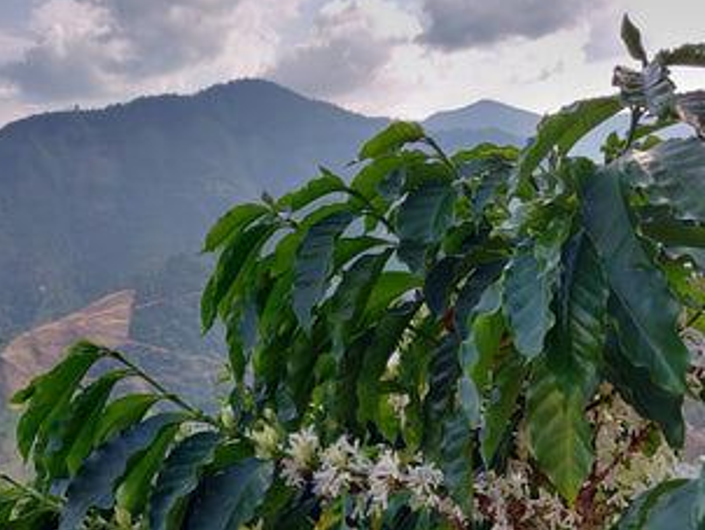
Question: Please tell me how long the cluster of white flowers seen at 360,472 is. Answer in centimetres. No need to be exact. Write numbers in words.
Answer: Thirteen centimetres

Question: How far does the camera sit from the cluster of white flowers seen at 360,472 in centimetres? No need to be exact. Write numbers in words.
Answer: Ninety-one centimetres

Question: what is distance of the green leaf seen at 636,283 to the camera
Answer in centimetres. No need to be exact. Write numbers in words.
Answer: Seventy centimetres

